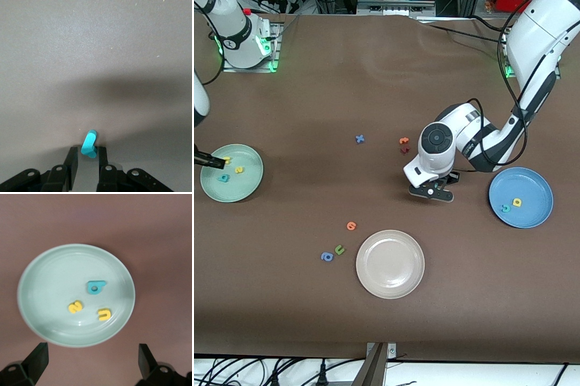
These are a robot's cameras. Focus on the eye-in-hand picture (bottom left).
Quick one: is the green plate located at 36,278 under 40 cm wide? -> Yep
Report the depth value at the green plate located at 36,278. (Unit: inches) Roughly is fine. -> 10
